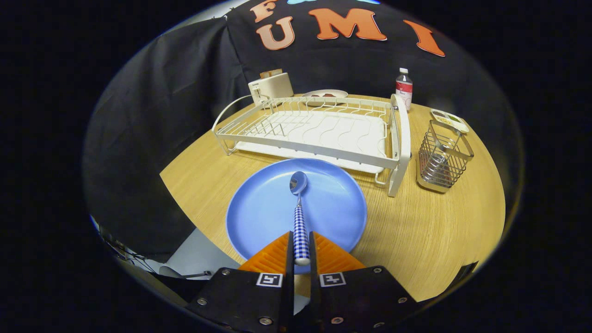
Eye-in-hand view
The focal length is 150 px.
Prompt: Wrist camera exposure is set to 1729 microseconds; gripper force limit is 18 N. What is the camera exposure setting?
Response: 1729 microseconds

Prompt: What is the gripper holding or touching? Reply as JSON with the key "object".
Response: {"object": "spoon with a blue and white checkered handle"}

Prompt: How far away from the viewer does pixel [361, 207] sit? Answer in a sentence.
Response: I'd estimate 17.4 cm.

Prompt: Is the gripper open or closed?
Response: Nearly closed

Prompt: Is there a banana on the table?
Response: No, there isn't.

